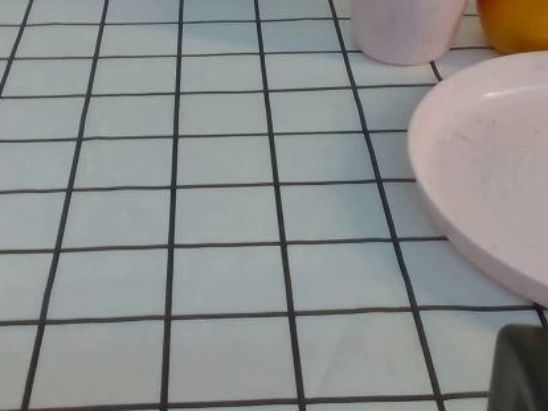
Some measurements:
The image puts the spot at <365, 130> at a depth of 41.0 centimeters.
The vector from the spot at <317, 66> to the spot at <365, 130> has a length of 6.4 centimeters.
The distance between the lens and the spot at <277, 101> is 42.7 centimeters.
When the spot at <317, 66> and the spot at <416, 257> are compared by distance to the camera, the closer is the spot at <416, 257>.
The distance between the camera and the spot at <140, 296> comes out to 32.1 centimeters.
